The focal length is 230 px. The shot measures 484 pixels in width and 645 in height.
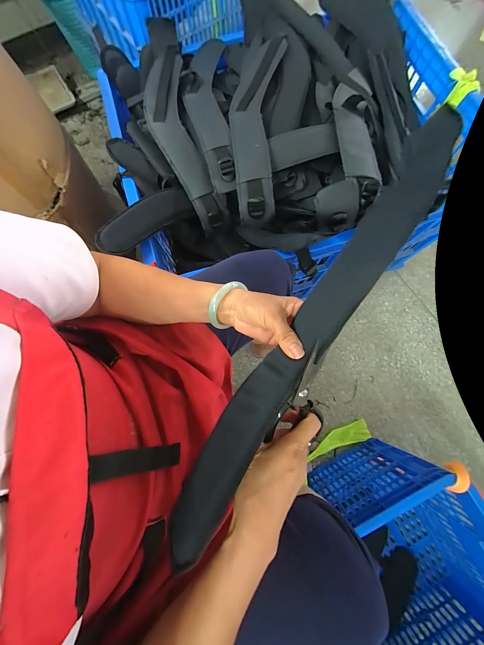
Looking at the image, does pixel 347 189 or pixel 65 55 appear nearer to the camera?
pixel 347 189

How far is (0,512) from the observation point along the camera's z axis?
14.9 cm

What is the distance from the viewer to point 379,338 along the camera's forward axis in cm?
80.3

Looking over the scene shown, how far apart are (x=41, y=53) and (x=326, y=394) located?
2.05 metres

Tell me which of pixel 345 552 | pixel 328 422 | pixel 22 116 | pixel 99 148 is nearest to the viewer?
pixel 345 552

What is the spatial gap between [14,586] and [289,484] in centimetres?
21.3

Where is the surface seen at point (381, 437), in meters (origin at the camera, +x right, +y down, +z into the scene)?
(0.441, 0.365, 0.723)

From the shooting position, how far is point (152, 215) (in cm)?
44.9

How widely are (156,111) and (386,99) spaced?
513mm

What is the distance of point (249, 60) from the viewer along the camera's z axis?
20.51 inches

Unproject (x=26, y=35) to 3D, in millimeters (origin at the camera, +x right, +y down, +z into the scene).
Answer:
(-991, -1319, 1049)

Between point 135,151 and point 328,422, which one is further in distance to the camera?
point 328,422

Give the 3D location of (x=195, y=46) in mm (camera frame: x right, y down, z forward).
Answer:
(-120, -710, 587)

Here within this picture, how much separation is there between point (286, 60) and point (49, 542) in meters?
0.83

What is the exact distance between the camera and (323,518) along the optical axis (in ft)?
1.12

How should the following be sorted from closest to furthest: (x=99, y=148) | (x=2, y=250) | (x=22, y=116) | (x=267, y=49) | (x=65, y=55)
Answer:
1. (x=2, y=250)
2. (x=22, y=116)
3. (x=267, y=49)
4. (x=99, y=148)
5. (x=65, y=55)

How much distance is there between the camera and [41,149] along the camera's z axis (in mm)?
487

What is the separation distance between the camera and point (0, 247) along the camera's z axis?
0.675 feet

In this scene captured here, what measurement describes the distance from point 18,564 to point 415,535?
0.94m

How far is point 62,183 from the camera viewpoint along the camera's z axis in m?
0.53

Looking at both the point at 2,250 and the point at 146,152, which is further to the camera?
the point at 146,152

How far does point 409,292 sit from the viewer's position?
0.84 metres

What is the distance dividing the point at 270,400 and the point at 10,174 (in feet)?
2.11
